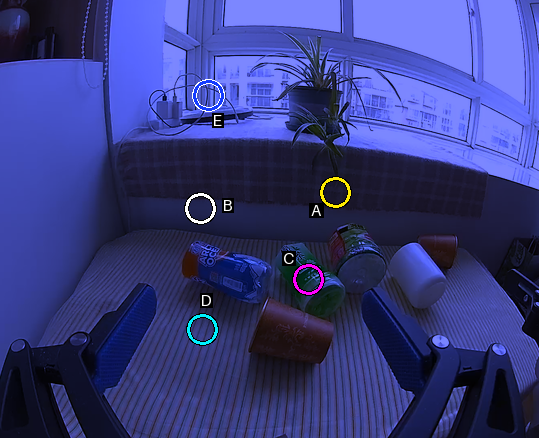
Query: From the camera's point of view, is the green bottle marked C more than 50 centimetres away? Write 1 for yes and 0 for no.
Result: 0
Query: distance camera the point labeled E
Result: 109.5 centimetres
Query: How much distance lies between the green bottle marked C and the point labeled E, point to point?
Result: 109.6 centimetres
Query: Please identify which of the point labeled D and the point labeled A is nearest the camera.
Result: the point labeled D
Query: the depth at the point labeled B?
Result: 53.3 centimetres
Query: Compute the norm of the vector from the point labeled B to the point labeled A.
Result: 29.4 centimetres
